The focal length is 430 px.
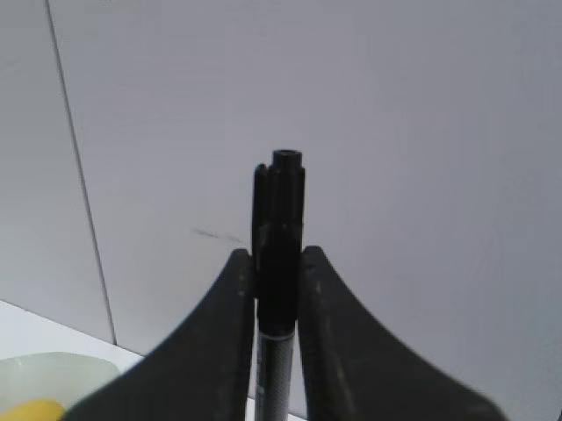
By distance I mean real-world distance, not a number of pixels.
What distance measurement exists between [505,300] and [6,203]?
0.44m

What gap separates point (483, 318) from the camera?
0.27 metres

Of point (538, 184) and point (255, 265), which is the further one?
point (538, 184)

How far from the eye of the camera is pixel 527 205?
23.3 centimetres

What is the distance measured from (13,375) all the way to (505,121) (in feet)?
1.38

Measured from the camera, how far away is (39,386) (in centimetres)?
36.7

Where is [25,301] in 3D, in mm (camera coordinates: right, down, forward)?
(-292, 121, 492)

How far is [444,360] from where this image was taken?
0.968 feet

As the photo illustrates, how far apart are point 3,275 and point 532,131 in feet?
1.74

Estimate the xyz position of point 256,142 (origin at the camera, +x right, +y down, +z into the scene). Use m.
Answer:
(-0.017, -0.035, 0.285)

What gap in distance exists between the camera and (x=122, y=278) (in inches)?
15.97

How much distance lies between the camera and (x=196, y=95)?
0.951ft

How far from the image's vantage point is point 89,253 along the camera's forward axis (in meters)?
0.41

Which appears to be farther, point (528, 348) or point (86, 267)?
point (86, 267)

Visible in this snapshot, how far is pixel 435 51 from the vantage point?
22.1cm

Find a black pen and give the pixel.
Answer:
(279, 219)

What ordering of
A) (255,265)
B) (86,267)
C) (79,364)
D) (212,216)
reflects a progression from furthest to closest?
(86,267) → (79,364) → (212,216) → (255,265)

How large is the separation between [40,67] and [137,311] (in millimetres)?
231
